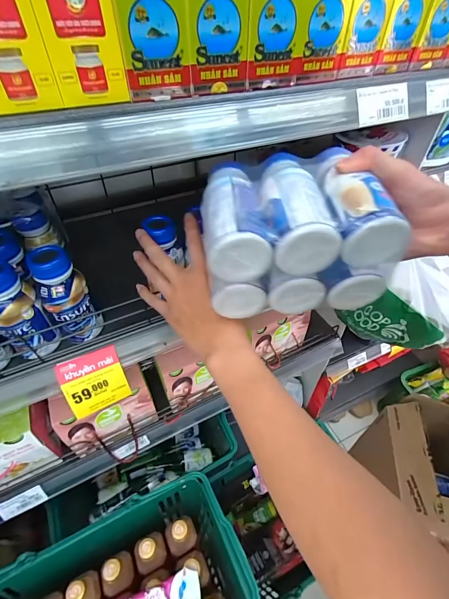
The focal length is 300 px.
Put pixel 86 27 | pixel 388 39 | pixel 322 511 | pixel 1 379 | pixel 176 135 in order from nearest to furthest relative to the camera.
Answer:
1. pixel 322 511
2. pixel 86 27
3. pixel 176 135
4. pixel 388 39
5. pixel 1 379

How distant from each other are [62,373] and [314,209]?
14.87 inches

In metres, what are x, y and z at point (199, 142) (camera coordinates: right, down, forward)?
(-0.023, -0.147, 0.286)

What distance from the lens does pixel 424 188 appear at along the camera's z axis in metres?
0.28

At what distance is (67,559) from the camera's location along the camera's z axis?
0.55m

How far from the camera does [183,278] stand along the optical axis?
0.35m

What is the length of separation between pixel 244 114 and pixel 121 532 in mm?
736

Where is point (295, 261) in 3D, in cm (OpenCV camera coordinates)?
(6.3, -3.3, 26.7)

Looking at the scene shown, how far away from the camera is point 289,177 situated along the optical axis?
28.5cm

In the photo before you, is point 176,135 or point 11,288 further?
point 11,288

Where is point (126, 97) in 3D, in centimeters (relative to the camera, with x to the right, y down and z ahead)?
(-8.4, -17.2, 26.0)

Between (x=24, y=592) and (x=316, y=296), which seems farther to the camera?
(x=24, y=592)

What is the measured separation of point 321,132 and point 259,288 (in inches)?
7.31

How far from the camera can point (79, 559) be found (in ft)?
1.88

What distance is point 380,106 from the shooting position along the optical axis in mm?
350

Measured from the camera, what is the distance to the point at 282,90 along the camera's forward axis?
0.994ft

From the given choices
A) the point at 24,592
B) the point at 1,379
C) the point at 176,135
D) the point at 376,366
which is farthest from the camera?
the point at 376,366

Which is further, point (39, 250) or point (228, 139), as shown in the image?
point (39, 250)

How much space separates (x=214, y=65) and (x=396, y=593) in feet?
1.26

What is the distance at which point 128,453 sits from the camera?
645 mm

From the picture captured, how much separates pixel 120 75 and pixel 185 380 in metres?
0.51

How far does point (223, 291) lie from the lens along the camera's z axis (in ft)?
0.96

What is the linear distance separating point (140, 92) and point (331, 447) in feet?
1.09
